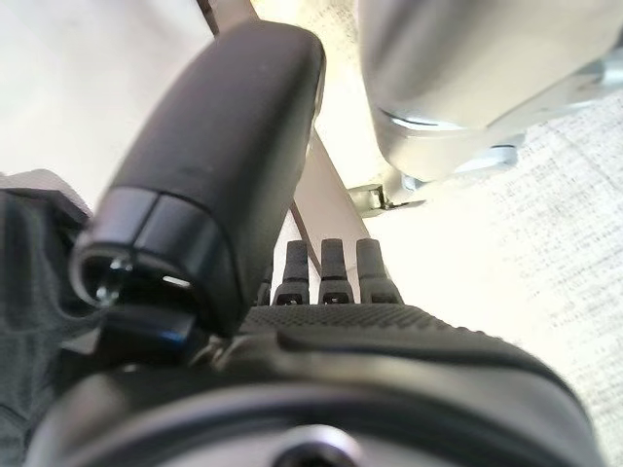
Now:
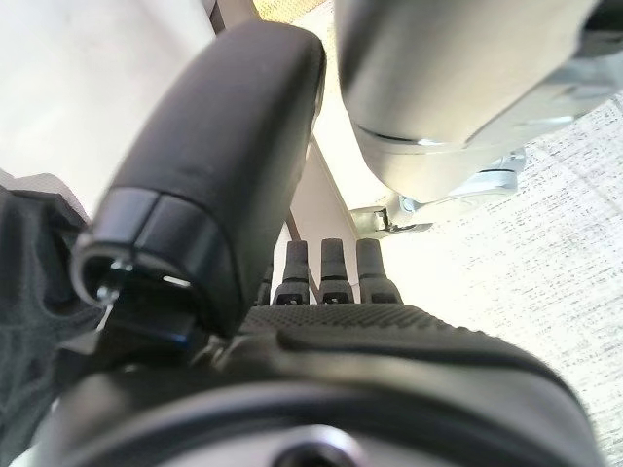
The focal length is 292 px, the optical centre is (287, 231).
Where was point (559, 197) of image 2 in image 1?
[546, 167]
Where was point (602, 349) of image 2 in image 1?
[586, 309]
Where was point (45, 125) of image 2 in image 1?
[33, 118]
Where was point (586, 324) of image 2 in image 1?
[572, 287]
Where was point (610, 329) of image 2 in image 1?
[594, 290]
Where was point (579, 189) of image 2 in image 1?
[565, 158]
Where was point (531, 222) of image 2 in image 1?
[520, 192]
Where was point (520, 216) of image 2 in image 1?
[510, 187]
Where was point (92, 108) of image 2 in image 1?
[83, 97]
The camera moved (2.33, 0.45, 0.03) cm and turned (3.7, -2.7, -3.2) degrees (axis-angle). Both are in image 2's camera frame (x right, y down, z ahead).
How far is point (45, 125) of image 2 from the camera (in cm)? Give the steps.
In image 1: (33, 118)
Lens distortion: small
Without the rotation = (33, 118) rotated by (-3.7, 2.7, 3.2) degrees = (67, 130)
Disparity in x = 67 − 45 = 22 px
Pixels from centre = 67 − 287 = -220 px
Depth = (focal length × move right − pixels from centre × move ahead) ÷ disparity = (292 × 2.33 − (-220) × 0.03) ÷ 22 = (680.36 − (-6.6)) ÷ 22 = 686.96 ÷ 22 = 31.2 cm
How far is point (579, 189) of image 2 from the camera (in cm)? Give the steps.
In image 1: (565, 158)
Lens distortion: small
Without the rotation = (565, 158) rotated by (-3.7, 2.7, 3.2) degrees = (592, 191)
Disparity in x = 592 − 579 = 13 px
Pixels from centre = 592 − 287 = 305 px
Depth = (focal length × move right − pixels from centre × move ahead) ÷ disparity = (292 × 2.33 − 305 × 0.03) ÷ 13 = (680.36 − 9.15) ÷ 13 = 671.21 ÷ 13 = 51.6 cm
